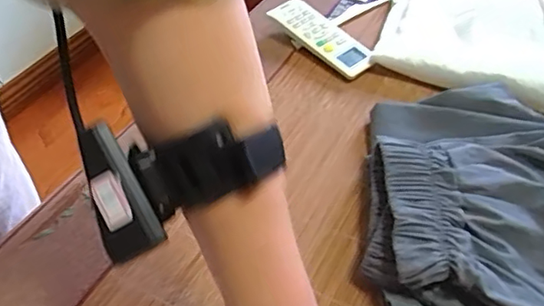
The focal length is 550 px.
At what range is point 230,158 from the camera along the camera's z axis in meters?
0.26

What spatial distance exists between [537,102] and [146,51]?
407 mm

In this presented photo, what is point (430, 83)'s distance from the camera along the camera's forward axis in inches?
22.50

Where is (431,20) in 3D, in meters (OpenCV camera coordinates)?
(0.178, -0.147, 0.639)

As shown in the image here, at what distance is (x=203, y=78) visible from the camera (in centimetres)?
26.1

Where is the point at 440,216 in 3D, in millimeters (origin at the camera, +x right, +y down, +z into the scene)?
(122, 47, 405)

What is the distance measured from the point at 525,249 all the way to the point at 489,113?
6.09 inches

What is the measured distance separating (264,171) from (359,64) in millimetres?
357

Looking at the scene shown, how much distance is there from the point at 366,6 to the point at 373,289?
0.41 metres

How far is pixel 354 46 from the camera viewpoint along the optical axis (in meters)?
0.61

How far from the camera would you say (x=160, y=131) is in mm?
269

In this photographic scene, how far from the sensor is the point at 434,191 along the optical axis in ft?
1.40

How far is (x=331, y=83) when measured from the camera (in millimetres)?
590

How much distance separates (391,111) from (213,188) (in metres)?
0.29

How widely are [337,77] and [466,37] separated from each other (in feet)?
0.47

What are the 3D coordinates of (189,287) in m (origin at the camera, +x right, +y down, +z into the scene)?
(-0.064, 0.103, 0.413)

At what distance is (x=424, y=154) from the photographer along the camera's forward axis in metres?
0.46

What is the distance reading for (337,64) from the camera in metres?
0.59
